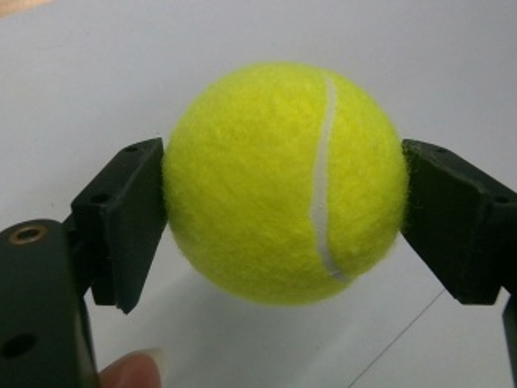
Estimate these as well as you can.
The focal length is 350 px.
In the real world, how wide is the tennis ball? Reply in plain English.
Roughly 68 mm.
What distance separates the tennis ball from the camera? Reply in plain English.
85 mm, roughly.
